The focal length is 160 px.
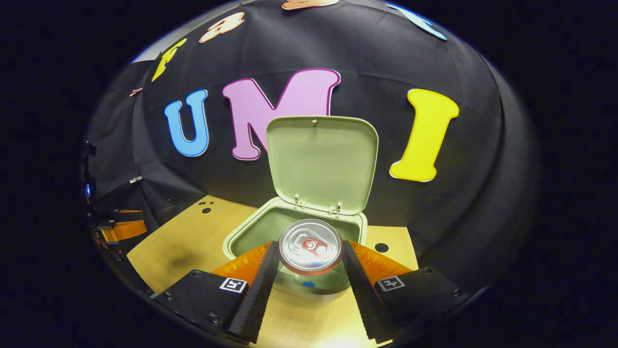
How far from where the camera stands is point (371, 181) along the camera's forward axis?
23.9cm

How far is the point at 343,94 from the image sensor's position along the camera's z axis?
1.002 ft

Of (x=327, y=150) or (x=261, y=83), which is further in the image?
(x=261, y=83)

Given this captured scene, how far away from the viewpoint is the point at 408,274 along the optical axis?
61 millimetres

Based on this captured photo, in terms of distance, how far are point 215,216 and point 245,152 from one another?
1.430 ft

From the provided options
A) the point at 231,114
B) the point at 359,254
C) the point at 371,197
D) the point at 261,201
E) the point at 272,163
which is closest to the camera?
the point at 359,254

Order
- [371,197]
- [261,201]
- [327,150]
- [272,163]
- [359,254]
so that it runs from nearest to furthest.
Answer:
[359,254]
[327,150]
[272,163]
[371,197]
[261,201]

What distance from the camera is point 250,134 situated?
420 millimetres

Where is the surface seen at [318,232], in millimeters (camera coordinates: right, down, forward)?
(8, 54, 133)

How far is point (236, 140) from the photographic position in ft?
1.45

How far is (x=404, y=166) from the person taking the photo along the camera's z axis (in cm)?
37.1

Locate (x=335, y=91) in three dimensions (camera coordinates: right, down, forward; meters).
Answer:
(0.061, -0.234, 0.305)

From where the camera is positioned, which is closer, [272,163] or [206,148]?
[272,163]

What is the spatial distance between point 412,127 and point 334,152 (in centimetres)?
24.2

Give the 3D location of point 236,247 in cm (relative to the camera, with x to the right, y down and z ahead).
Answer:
(-12.3, 12.9, 21.7)

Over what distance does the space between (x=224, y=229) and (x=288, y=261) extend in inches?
23.56

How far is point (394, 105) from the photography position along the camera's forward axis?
285 mm

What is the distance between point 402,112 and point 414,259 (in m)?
0.55

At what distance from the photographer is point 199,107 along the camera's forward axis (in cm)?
38.1

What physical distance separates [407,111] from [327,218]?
33.4 cm

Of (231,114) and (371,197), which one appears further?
(371,197)

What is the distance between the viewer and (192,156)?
0.52 m

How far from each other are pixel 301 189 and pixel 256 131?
0.813 feet
